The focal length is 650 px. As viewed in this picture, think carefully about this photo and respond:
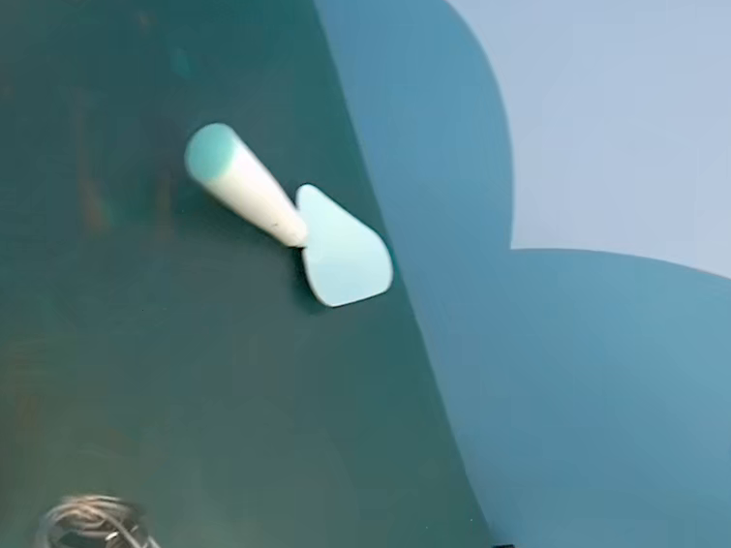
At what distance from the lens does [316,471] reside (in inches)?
13.12

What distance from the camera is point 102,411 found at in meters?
0.209

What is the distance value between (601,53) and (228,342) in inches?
14.89

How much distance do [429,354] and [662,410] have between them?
0.587 ft

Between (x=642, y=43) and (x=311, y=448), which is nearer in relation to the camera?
(x=311, y=448)

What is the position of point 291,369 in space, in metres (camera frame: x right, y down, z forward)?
(-0.040, 0.049, 0.339)

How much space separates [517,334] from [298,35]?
287 millimetres

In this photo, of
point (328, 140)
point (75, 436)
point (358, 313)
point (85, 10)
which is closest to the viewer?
point (75, 436)

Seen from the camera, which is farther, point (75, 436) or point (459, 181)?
point (459, 181)

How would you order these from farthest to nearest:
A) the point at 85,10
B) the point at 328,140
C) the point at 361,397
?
the point at 328,140 → the point at 361,397 → the point at 85,10

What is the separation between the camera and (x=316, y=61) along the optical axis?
0.502 metres

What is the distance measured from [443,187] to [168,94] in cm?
31.4

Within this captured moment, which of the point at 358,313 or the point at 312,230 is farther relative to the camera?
the point at 358,313

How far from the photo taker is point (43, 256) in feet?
0.676

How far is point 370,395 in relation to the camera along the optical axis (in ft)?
1.381

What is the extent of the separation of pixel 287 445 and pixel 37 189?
0.166 meters

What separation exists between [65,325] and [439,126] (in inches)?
16.50

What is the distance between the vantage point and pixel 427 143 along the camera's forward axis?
0.578 m

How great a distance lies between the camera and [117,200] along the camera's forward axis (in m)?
0.250

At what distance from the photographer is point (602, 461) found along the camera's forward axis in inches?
22.87

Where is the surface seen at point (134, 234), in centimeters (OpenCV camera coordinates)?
(-9.5, -1.4, 25.4)

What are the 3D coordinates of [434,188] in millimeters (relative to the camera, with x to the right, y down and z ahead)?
(50, -62, 582)

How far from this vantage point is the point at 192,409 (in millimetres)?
255
